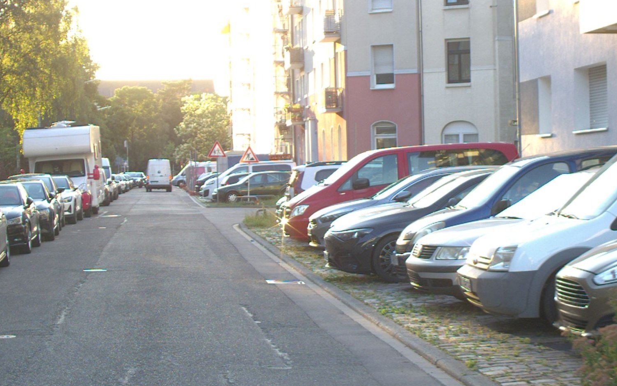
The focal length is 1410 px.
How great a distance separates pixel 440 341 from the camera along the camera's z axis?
42.2ft

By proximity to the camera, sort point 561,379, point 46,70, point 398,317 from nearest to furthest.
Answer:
point 561,379 < point 398,317 < point 46,70

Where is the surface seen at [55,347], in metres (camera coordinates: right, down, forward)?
(-2.30, 1.40, 12.81)

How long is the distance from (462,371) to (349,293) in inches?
284

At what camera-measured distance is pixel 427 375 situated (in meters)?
11.2

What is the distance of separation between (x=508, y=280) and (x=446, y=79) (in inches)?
2068

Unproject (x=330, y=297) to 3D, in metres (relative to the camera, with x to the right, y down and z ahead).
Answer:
(0.29, 1.34, 18.16)

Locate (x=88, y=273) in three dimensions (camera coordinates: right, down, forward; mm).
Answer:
(-3423, 1246, 21871)

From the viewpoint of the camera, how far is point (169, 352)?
40.7 feet

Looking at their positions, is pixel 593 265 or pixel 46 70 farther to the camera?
pixel 46 70

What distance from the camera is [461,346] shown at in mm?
12495

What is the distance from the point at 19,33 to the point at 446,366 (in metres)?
50.4

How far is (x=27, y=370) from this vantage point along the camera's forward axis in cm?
1127

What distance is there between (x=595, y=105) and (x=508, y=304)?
18160 mm

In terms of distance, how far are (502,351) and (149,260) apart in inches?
521

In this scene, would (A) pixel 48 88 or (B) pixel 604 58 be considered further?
(A) pixel 48 88

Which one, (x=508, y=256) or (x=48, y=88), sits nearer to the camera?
(x=508, y=256)

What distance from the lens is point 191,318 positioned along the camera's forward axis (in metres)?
15.3

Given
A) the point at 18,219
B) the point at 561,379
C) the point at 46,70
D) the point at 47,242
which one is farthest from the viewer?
the point at 46,70

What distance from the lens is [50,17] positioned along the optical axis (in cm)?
6439

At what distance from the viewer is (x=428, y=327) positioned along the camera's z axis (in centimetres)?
1416

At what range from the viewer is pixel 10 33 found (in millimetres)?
59314

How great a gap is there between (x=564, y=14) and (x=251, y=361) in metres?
21.6
